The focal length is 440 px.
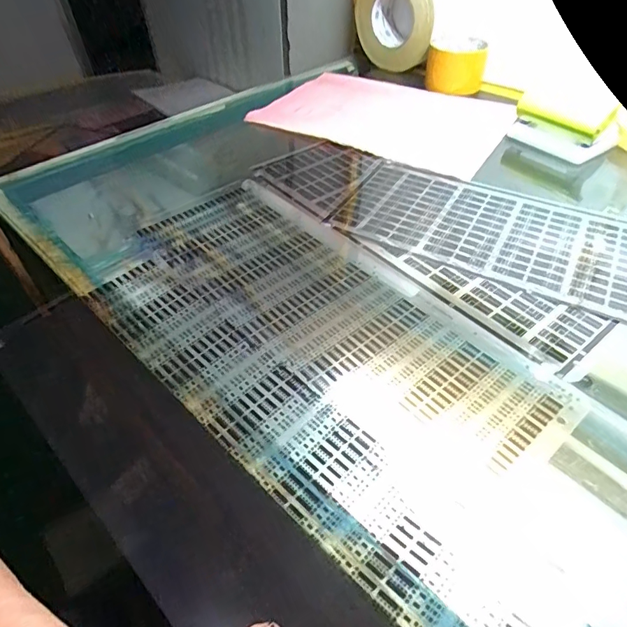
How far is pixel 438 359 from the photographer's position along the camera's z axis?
11.81 inches

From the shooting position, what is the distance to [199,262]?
1.223 feet

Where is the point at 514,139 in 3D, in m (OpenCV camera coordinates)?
(0.245, -0.212, 0.541)

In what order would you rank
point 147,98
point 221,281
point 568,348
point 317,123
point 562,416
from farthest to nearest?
point 147,98 > point 317,123 > point 221,281 > point 568,348 > point 562,416

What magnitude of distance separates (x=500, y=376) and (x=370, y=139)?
0.45 meters

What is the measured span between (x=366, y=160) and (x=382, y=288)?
8.22 inches

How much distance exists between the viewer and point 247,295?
1.129 feet

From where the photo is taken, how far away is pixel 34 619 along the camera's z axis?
20.6cm

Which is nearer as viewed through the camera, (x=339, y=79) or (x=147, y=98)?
(x=339, y=79)

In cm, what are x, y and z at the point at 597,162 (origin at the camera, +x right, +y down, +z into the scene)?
(32.9, -17.5, 51.4)

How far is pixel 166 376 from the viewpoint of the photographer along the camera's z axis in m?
0.29

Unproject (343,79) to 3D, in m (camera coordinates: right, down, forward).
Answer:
(0.043, -0.334, 0.636)

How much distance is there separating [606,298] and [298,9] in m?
0.87

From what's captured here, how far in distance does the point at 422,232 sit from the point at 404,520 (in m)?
0.26

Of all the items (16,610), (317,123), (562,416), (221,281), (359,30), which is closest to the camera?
(16,610)

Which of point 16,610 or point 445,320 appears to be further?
point 445,320

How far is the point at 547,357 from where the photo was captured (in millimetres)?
300

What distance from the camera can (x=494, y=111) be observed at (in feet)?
2.09

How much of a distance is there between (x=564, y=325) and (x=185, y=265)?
0.973ft

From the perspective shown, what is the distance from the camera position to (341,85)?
62.3 cm

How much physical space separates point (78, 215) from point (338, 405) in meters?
0.46

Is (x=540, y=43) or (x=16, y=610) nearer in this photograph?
(x=16, y=610)

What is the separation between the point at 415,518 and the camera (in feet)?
0.74
